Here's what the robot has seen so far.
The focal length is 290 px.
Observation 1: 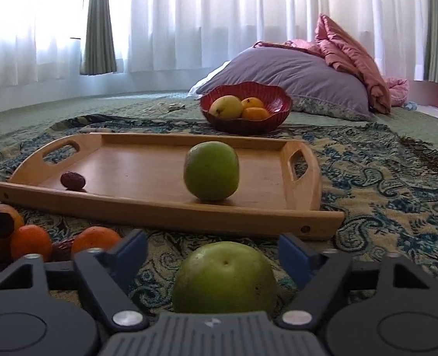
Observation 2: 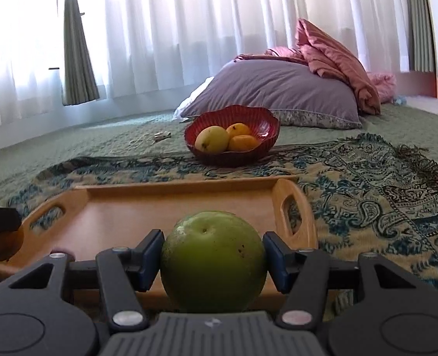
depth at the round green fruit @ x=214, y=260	10 centimeters.
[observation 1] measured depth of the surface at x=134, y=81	185 centimeters.
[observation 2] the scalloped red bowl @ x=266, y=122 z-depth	66 centimeters.
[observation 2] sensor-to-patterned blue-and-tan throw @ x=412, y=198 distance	35 centimeters.
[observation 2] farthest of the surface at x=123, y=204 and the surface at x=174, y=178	The surface at x=174, y=178.
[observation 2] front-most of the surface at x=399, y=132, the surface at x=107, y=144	The surface at x=399, y=132.
